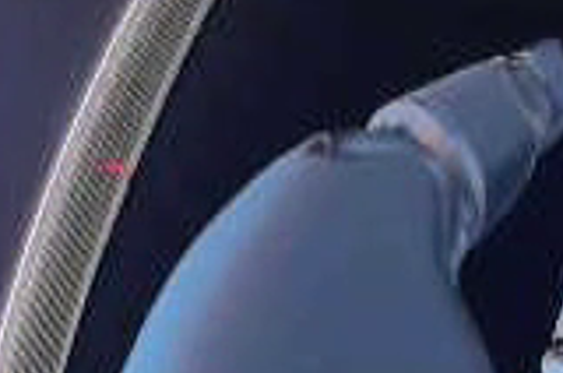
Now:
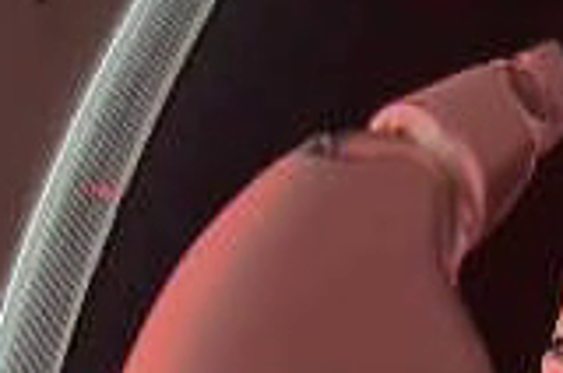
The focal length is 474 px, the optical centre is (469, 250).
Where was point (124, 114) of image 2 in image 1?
[133, 93]
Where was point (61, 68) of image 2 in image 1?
[70, 48]
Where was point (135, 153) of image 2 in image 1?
[144, 131]
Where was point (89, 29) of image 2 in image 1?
[98, 9]
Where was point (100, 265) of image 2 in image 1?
[109, 243]
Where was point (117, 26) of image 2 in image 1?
[126, 5]
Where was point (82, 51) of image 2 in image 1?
[91, 30]
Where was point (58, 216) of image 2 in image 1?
[67, 194]
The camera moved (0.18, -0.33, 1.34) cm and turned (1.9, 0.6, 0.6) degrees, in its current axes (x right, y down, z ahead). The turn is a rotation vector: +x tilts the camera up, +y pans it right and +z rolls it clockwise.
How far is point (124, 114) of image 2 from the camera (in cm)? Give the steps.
In image 1: (133, 93)
Lens distortion: too large to triangulate
Depth by eye ≈ 116.7 cm
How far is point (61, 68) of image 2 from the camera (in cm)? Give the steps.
In image 1: (70, 48)
Lens distortion: too large to triangulate
Depth by eye ≈ 103.6 cm
